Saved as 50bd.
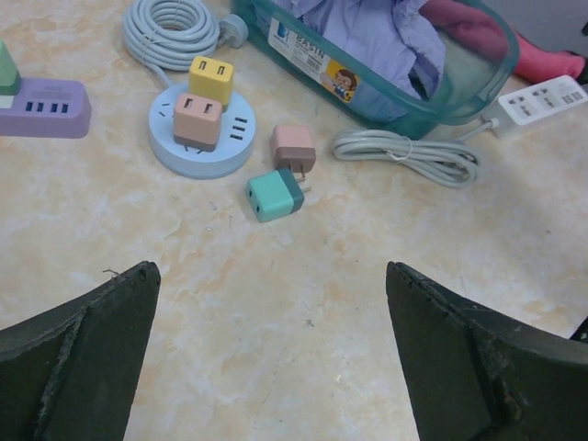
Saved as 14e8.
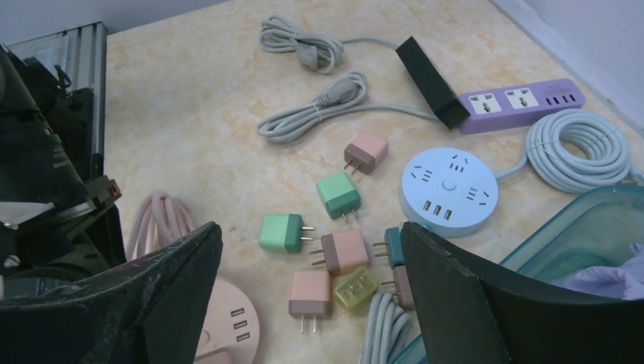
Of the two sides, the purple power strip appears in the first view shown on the left.
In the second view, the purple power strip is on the right.
